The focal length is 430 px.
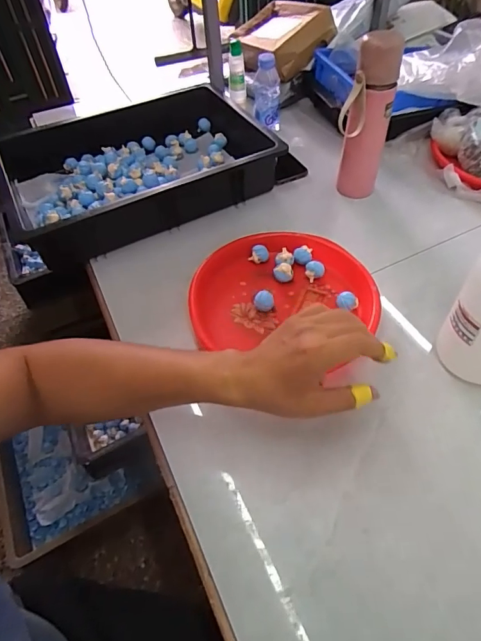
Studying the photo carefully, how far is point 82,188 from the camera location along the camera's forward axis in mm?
726

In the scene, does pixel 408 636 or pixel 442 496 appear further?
pixel 442 496

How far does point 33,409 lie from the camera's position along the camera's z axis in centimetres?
44.4

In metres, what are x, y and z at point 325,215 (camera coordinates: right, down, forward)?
(0.148, -0.185, 0.728)

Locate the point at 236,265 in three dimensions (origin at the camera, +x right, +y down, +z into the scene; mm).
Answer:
(-5, -85, 637)

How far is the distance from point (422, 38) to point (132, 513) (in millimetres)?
1364

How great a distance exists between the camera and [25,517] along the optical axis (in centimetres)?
111.4

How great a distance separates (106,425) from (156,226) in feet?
2.084

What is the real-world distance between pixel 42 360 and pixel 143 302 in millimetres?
213

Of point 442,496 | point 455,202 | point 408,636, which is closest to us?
point 408,636

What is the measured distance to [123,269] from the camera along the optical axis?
663 millimetres

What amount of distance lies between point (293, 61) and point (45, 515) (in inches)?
48.46

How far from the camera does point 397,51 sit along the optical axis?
1.846 feet

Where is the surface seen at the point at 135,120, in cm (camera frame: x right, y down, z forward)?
(-21.2, -40.4, 82.4)

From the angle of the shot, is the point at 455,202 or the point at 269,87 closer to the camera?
the point at 455,202

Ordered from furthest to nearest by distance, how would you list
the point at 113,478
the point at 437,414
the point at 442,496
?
the point at 113,478
the point at 437,414
the point at 442,496

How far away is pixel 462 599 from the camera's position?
15.85 inches

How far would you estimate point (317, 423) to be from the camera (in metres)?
0.490

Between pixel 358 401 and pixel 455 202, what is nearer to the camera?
pixel 358 401

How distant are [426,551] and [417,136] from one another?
2.411 feet

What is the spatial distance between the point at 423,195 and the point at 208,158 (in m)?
0.402

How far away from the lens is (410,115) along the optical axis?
0.792 meters

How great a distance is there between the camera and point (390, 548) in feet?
1.389
